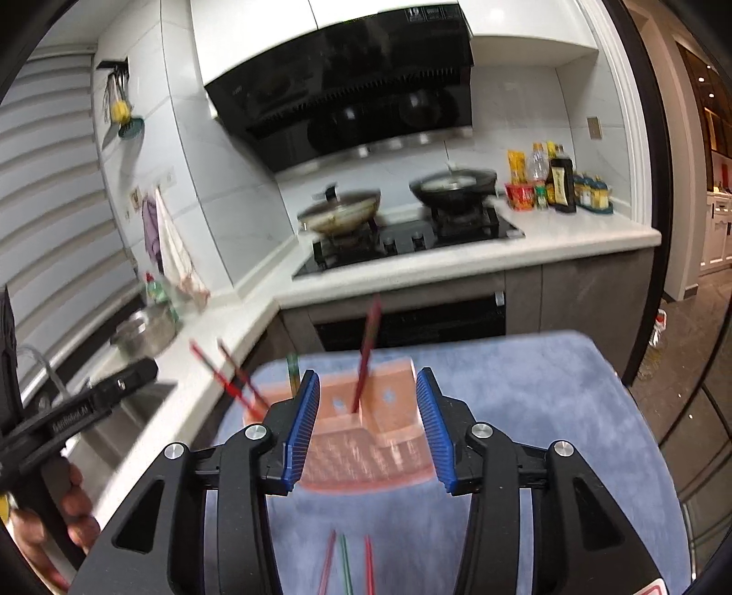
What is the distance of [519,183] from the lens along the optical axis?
99.0cm

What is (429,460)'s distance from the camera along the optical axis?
28.7cm

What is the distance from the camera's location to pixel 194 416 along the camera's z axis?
0.449 meters

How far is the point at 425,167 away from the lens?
1.111 m

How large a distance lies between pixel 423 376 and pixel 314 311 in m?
0.755

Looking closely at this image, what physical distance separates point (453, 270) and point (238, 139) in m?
0.958

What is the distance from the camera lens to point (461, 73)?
2.226ft

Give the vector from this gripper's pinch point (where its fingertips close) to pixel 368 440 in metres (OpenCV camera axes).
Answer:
(-0.001, 0.091, 0.123)

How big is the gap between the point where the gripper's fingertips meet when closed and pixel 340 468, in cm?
21.1

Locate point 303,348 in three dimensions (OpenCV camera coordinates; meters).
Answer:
(-0.216, 0.140, 0.938)

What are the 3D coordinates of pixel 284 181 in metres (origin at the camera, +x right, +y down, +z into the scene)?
(-0.391, -0.598, 1.208)

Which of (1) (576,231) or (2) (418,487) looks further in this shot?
(1) (576,231)

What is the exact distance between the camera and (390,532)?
0.242 m

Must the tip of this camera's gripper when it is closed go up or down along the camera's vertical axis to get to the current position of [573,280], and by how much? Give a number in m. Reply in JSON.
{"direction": "up", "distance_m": 0.117}

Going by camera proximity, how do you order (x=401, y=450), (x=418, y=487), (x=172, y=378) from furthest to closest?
(x=172, y=378) → (x=418, y=487) → (x=401, y=450)

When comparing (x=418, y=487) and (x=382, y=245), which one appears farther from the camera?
(x=382, y=245)

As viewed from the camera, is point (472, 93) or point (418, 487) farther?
point (472, 93)

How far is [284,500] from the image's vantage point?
0.306 metres

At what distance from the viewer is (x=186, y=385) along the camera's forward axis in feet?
1.713

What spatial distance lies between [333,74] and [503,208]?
85.5 cm

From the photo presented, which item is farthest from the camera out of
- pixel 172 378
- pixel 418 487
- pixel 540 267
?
pixel 540 267

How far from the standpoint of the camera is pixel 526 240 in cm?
72.2

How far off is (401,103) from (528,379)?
100.6cm

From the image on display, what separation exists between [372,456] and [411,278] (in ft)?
1.792

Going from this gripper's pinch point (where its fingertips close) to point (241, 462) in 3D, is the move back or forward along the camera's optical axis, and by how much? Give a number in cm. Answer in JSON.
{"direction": "back", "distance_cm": 7.1}

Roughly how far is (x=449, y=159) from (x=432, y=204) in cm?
36.4

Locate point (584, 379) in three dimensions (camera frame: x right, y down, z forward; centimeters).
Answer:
(33.0, 10.9, 32.8)
